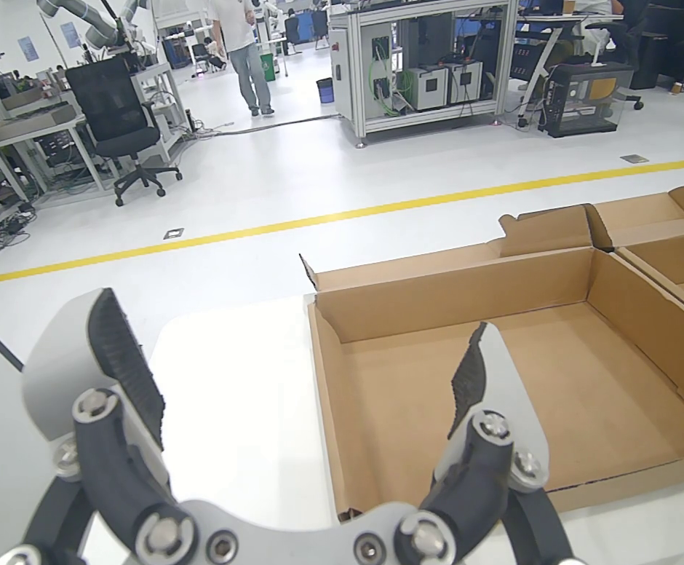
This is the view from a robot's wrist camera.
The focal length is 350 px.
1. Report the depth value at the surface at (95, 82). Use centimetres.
251.7 cm
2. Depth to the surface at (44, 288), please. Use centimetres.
184.5 cm
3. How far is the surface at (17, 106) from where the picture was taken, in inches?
122.4 in
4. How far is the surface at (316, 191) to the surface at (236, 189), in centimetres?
67.0 cm
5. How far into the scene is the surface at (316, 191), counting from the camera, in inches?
96.0 in
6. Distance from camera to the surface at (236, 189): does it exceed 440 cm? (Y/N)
N
